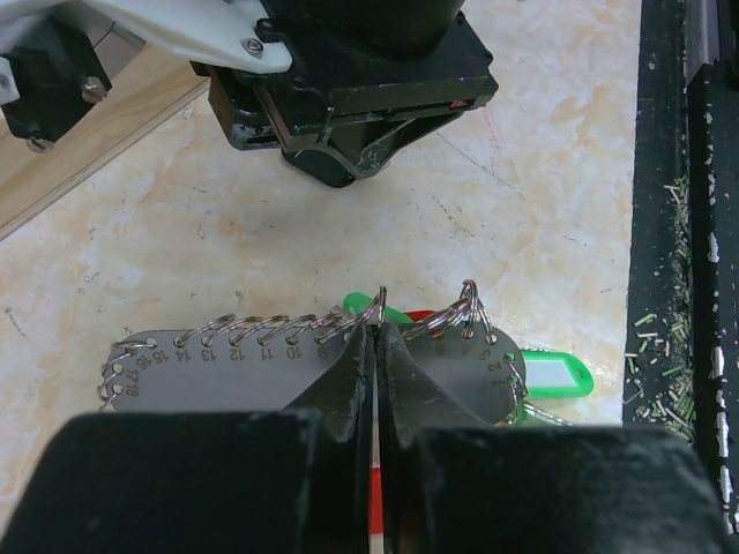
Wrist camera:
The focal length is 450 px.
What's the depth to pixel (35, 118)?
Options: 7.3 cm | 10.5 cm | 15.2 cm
10.5 cm

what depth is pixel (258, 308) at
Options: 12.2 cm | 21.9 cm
21.9 cm

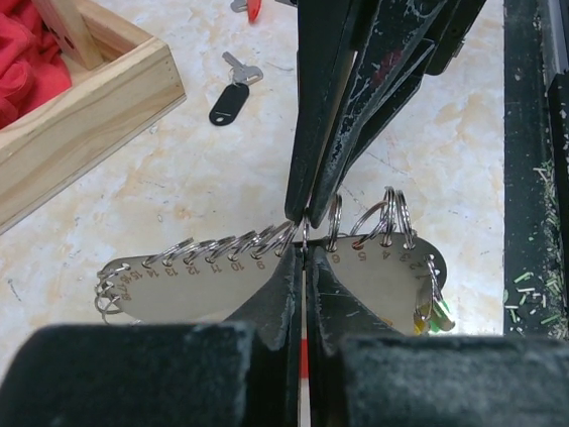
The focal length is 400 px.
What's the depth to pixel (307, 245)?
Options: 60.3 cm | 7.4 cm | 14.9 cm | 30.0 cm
14.9 cm

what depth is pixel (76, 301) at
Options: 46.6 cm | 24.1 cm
24.1 cm

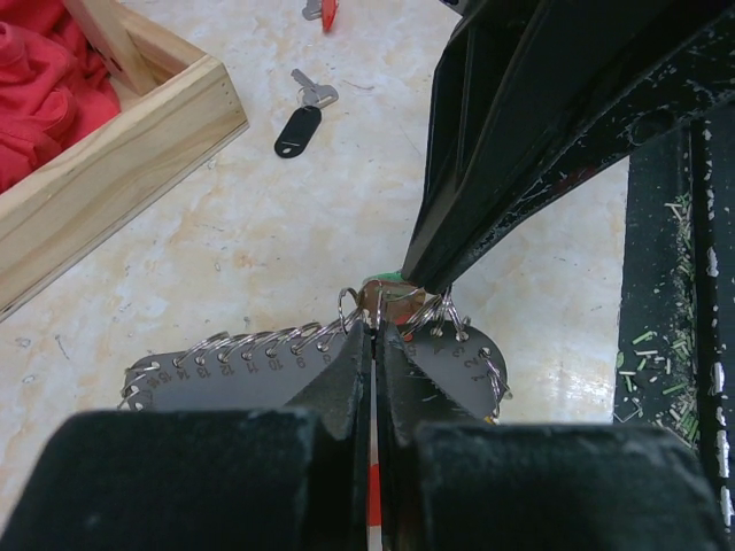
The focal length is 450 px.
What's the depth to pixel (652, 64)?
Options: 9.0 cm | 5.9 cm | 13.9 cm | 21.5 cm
9.0 cm

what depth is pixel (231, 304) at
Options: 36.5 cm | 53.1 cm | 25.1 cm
25.1 cm

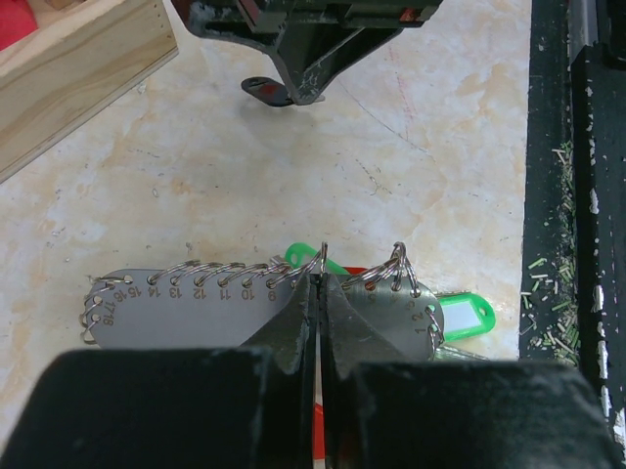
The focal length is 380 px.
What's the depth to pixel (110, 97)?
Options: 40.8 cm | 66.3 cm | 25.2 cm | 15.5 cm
25.2 cm

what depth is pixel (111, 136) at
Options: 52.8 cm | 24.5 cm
24.5 cm

